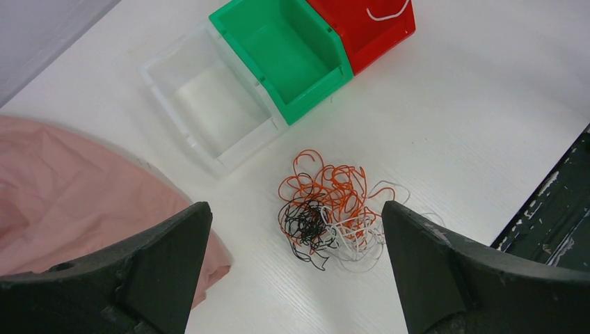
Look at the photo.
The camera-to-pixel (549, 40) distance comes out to 47cm.
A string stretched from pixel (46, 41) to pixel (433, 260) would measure 66cm.
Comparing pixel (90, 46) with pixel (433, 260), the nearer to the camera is pixel (433, 260).
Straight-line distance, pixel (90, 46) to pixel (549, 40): 75cm.
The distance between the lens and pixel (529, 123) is 44cm.
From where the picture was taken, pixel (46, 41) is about 50cm away.
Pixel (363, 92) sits 46cm from the camera.
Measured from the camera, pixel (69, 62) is 50cm away.
